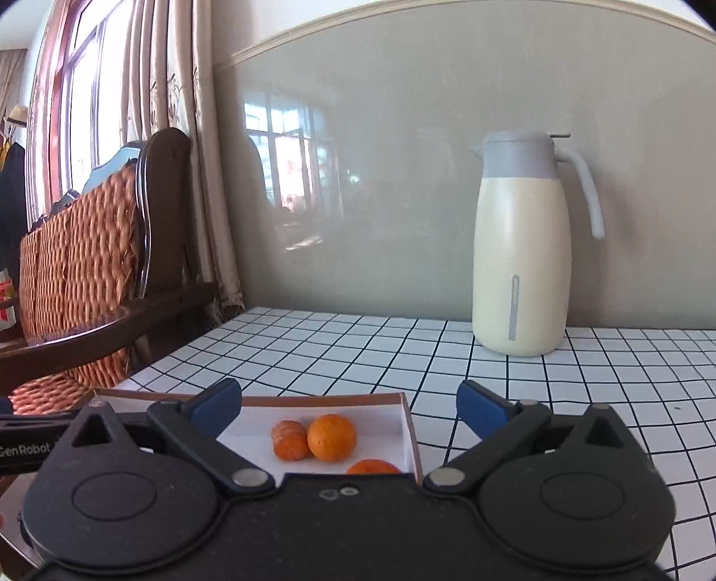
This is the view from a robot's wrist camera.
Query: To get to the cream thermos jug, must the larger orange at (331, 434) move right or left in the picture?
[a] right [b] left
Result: a
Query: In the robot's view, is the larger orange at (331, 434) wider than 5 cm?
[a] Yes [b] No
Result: b
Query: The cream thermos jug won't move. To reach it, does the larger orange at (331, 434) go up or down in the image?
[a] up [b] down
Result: a
